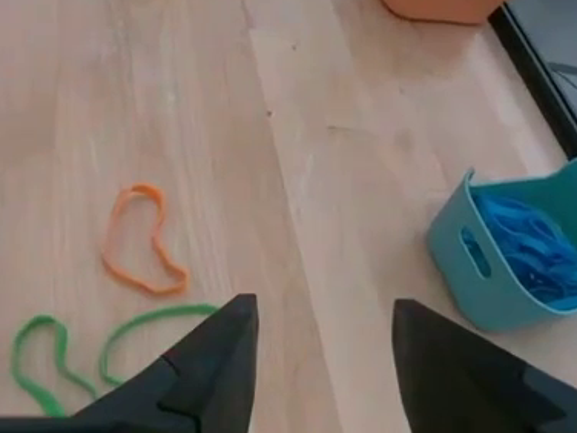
Find the distance between the surface at [138, 105] and the camera.

32.2 centimeters.

Check if the surface at [329, 203] is closer to camera than the surface at [471, 49].

Yep.

Determine the distance from the surface at [329, 203] to the surface at [369, 59].

17.3 centimeters.

Who is nearer to the camera, the surface at [3, 195] or the surface at [353, 289]?

The surface at [3, 195].

Could you work out the distance between the surface at [471, 49] and the surface at [138, 105]?

36.1 centimeters.

